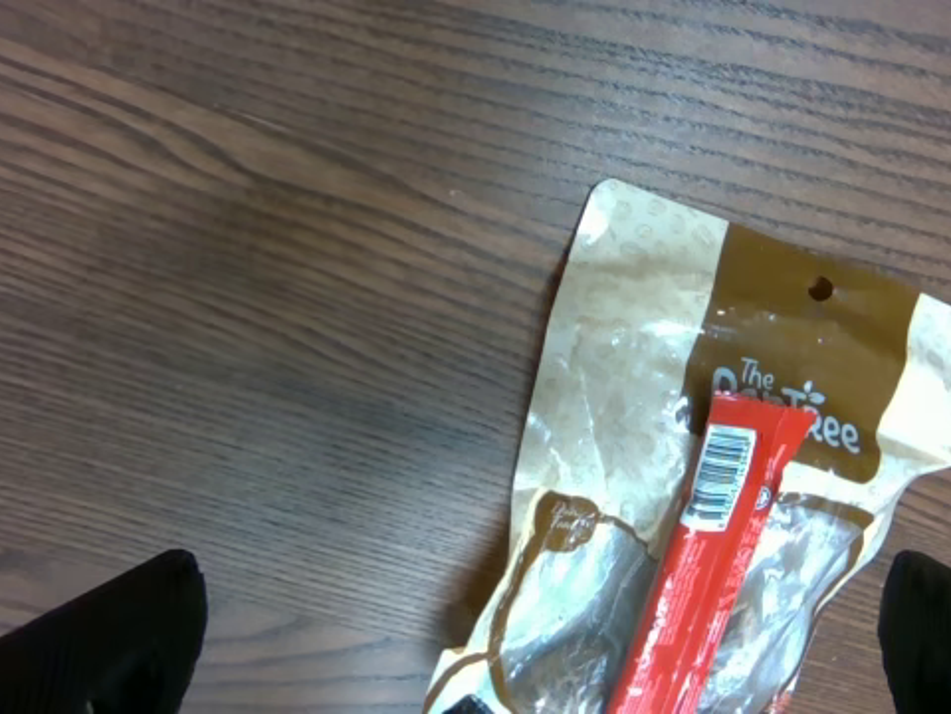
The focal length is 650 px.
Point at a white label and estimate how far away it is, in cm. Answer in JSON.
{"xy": [726, 443], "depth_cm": 18.4}
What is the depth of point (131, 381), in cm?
20.4
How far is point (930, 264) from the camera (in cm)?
21.0
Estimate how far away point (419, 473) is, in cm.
22.1
